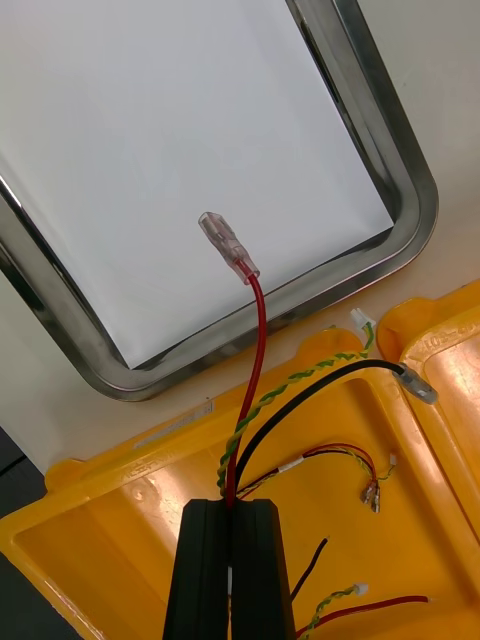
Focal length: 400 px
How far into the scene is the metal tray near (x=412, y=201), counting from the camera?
In camera coordinates, the metal tray near (x=412, y=201) has a depth of 0.234m.
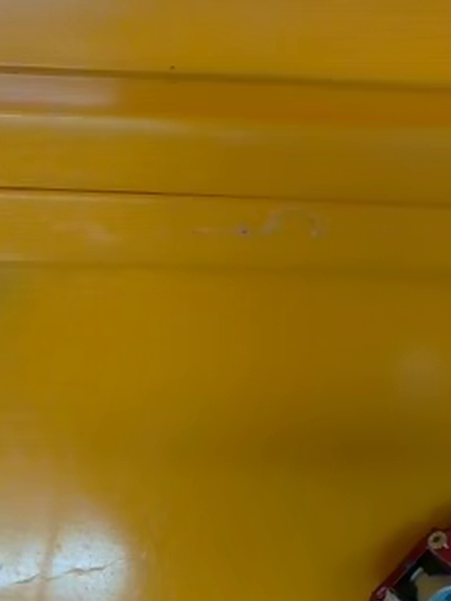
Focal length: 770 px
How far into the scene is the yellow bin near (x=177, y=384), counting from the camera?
In camera coordinates, the yellow bin near (x=177, y=384) has a depth of 0.233m.
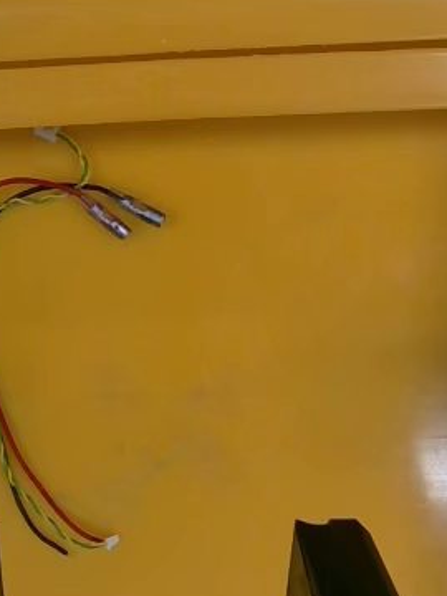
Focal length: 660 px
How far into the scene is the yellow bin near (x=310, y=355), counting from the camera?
In camera coordinates, the yellow bin near (x=310, y=355) has a depth of 0.264m.
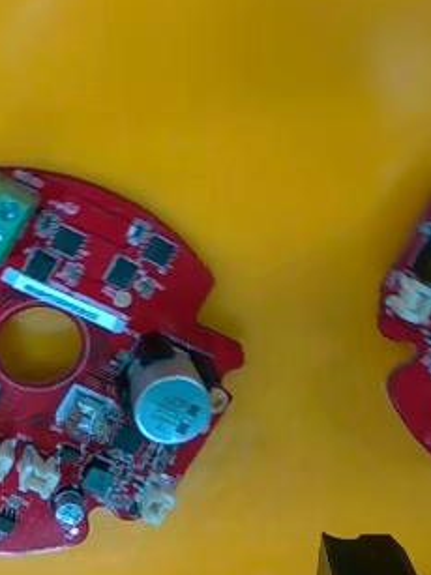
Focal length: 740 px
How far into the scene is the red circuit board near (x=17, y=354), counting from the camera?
In camera coordinates, the red circuit board near (x=17, y=354) has a depth of 0.162m.
